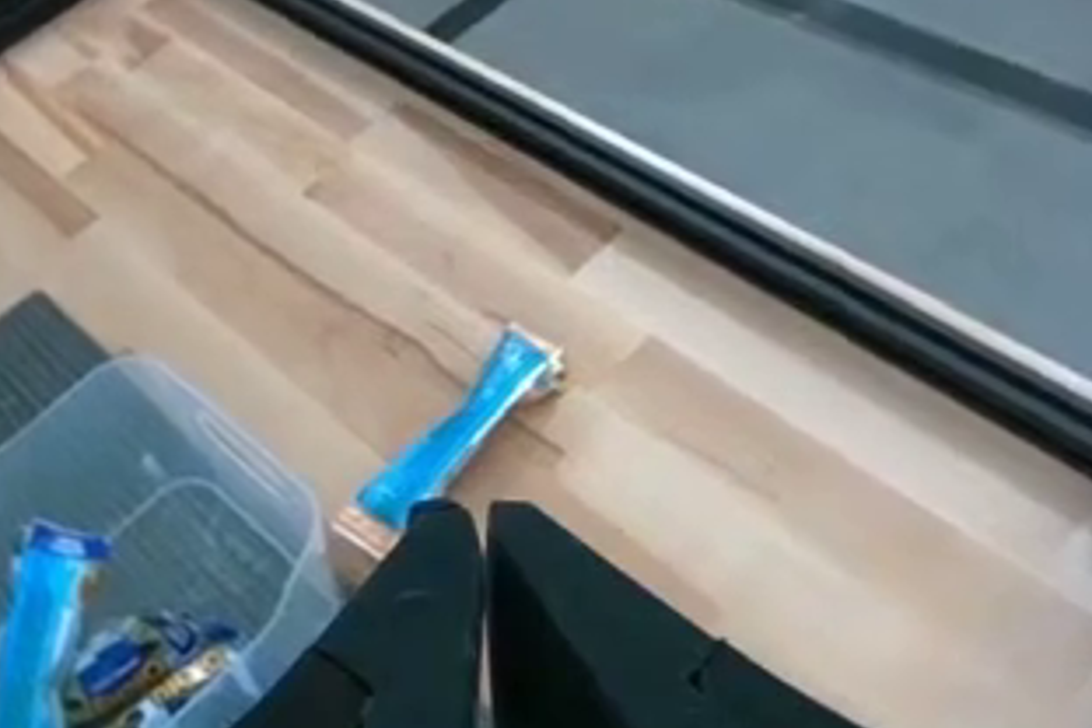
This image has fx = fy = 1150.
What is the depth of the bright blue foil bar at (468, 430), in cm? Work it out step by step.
True size ≈ 11.2 cm
Edge pixels: (384, 524), (545, 344)
Apparent size = sqrt((545 - 384)^2 + (524 - 344)^2) = 241 px
Depth = focal length * true size / apparent size = 1150 * 11.2 / 241 = 53.4 cm
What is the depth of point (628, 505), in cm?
49.1
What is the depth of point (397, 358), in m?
0.565
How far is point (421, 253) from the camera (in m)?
0.602
